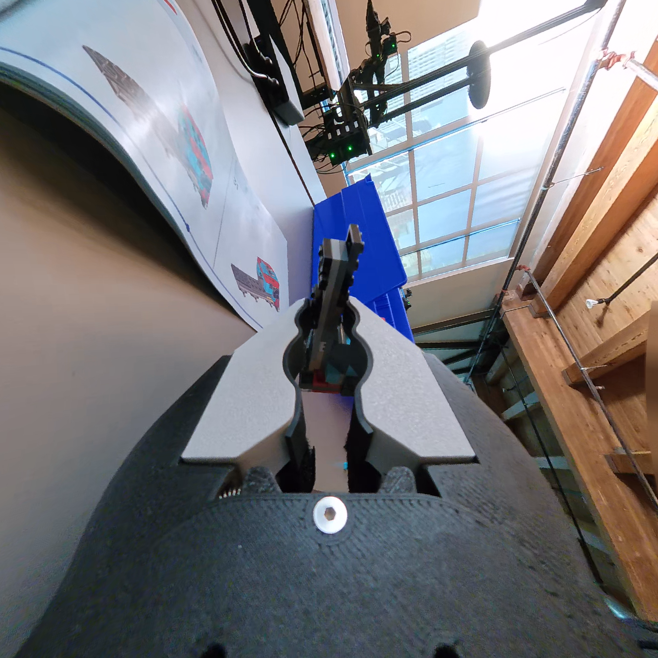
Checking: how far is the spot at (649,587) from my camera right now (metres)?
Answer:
3.114
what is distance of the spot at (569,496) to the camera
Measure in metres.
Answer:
4.831
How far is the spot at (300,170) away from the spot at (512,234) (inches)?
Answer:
180.1
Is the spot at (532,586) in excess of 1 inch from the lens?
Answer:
Yes.
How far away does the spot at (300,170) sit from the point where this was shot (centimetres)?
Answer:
43.7
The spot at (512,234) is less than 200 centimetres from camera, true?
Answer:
No.
